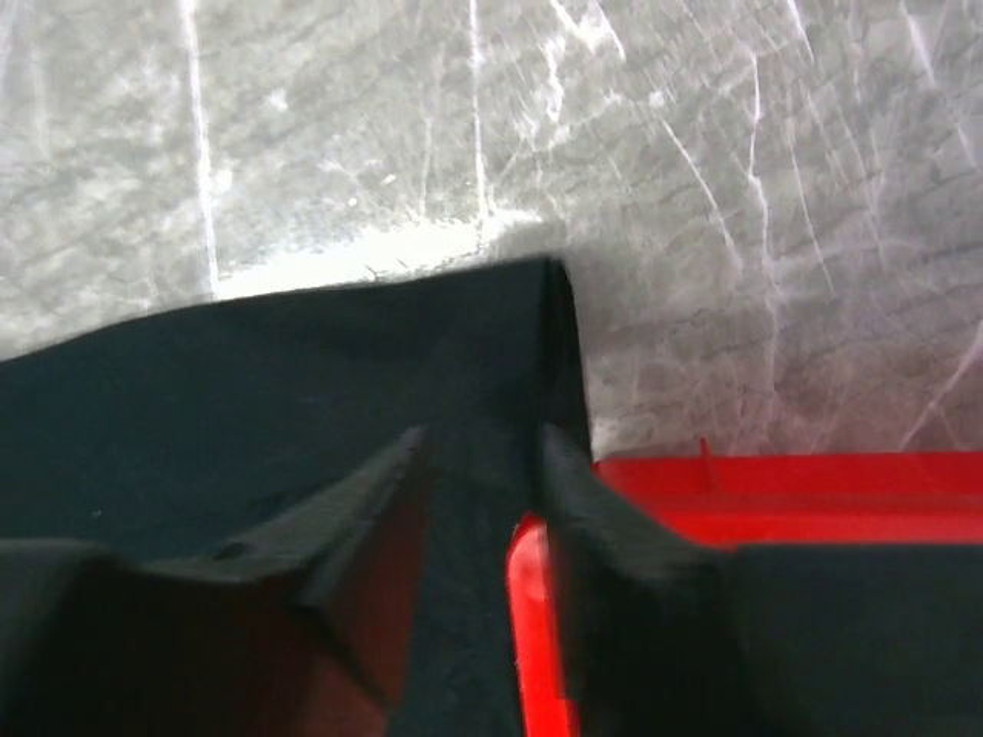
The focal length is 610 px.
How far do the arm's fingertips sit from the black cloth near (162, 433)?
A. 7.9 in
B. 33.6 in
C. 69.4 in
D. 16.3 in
A
